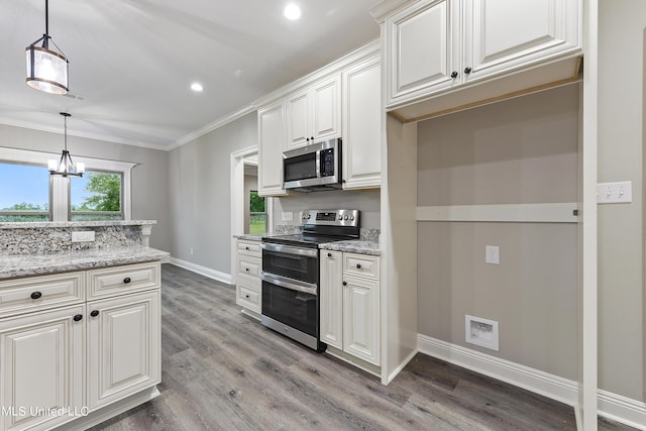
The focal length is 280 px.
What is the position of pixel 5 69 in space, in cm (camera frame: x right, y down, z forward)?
(-349, -161, 304)

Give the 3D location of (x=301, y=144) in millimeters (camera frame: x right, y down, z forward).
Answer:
(-221, -719, 2814)

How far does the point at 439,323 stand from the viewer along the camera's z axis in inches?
88.6

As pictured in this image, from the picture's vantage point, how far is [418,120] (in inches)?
83.0

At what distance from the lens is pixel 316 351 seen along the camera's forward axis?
2.37 meters

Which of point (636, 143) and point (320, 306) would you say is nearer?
point (636, 143)

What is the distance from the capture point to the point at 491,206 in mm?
1981

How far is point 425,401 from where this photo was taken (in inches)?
68.7

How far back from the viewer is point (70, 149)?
17.1 feet

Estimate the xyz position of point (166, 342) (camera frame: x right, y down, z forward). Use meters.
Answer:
(-1.44, 1.17, 2.54)

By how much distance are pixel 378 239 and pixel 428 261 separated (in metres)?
0.47

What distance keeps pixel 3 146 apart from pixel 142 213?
7.45 feet

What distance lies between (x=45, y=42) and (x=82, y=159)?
186 inches

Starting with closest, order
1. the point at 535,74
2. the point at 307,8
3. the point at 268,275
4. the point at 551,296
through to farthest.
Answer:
1. the point at 535,74
2. the point at 551,296
3. the point at 307,8
4. the point at 268,275

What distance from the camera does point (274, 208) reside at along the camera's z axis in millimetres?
3656

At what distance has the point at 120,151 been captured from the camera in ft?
19.1

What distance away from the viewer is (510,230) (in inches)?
75.6

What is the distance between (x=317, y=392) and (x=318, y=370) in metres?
0.25

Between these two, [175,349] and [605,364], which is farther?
[175,349]

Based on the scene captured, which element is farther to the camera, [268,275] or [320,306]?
[268,275]

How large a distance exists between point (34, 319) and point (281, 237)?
1806mm

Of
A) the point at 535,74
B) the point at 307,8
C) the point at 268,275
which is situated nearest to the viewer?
the point at 535,74

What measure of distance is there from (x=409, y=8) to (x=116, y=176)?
20.9 ft
